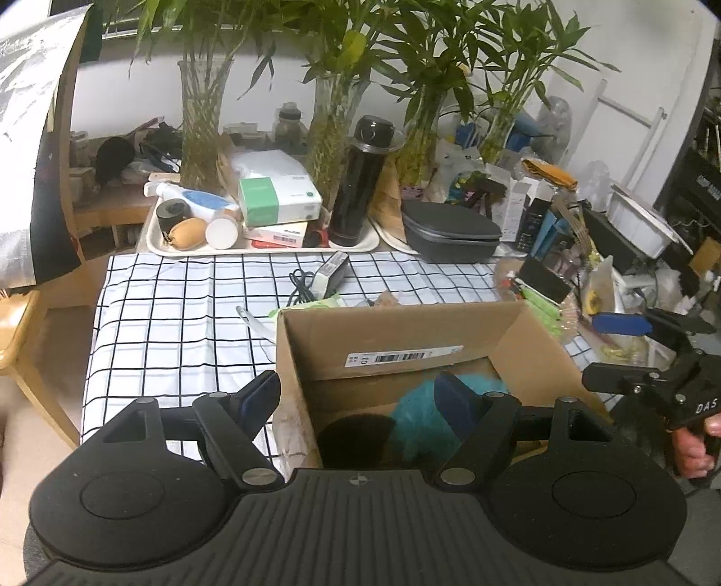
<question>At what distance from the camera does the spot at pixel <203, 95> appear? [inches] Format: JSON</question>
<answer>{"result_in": 18.4}</answer>
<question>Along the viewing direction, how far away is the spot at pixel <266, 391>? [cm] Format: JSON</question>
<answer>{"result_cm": 12.5}</answer>
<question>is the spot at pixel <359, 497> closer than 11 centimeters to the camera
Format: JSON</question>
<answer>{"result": true}</answer>
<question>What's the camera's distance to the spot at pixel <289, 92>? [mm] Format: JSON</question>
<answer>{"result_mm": 954}</answer>
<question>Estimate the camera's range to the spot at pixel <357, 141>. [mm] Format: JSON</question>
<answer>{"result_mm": 497}</answer>
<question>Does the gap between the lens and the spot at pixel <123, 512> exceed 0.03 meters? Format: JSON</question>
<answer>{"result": true}</answer>
